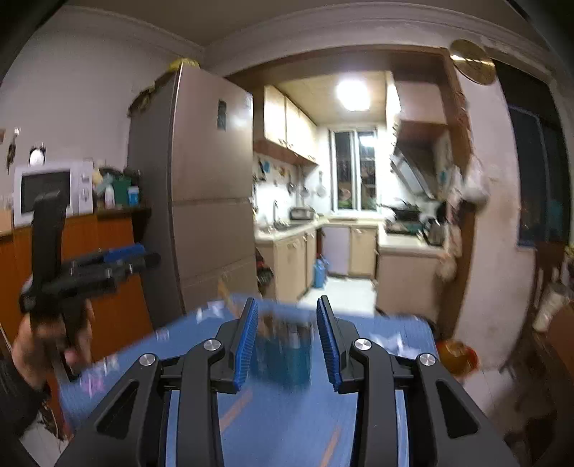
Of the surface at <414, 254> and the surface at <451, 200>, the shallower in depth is the surface at <451, 200>.
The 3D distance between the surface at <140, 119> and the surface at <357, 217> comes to 298.4 cm.
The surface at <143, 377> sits 5.4 cm from the camera.
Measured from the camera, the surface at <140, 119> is 93.5 cm away.
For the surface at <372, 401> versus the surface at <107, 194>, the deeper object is the surface at <107, 194>.
